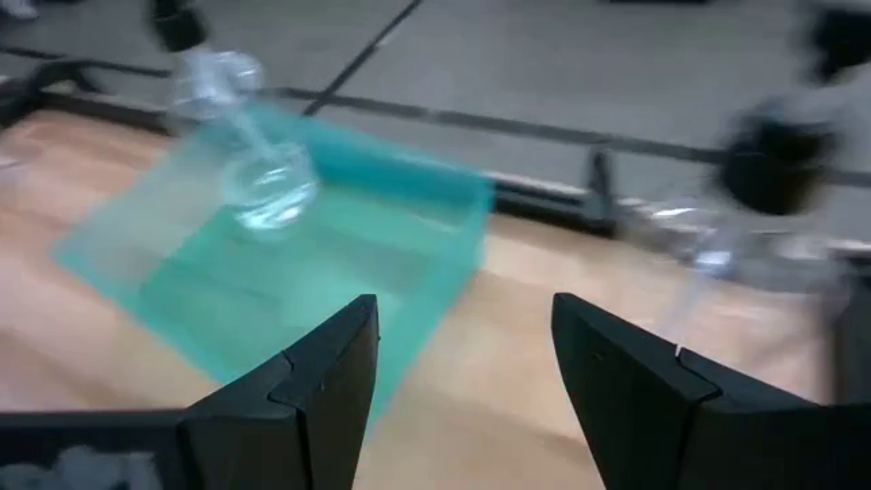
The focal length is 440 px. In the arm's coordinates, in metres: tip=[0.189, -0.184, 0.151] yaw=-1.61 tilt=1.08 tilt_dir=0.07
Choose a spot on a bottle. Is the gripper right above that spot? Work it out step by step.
Bottle: at (267, 174)
Where the gripper would land: (511, 475)
Offset right in the picture ≈ -0.181 m
Offset up in the picture ≈ 0.235 m
Picture right, in the arm's axes = (cos(yaw), sin(yaw)) = (cos(-1.61), sin(-1.61)) = (-0.039, -0.999)
Picture up, in the arm's axes = (-sin(yaw), cos(yaw)) = (0.999, -0.039)
Move = offset right · picture right + offset up · picture up = -0.181 · (-0.039, -0.999) + 0.235 · (0.999, -0.039) = (0.242, 0.172) m
Target = tip + move = (0.189, -0.184) + (0.242, 0.172) = (0.431, -0.012) m
Distance to move = √(0.242² + 0.172²) = 0.297 m
Lined up (within 0.02 m)? 0.297 ≥ 0.02, so no
